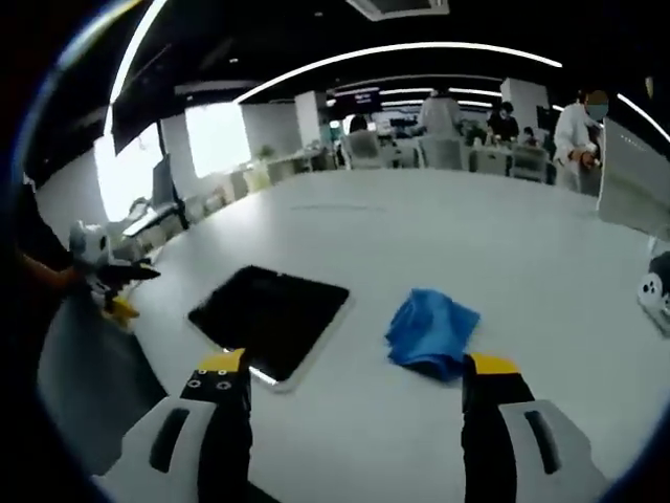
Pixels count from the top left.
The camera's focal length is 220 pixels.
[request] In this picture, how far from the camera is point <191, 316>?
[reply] 1 ft
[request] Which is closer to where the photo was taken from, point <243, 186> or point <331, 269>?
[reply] point <331, 269>
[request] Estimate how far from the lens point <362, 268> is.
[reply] 1 ft
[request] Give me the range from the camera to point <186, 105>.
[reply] 10 ft
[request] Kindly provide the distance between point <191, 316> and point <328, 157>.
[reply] 14 ft
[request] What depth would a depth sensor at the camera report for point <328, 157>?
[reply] 13 ft
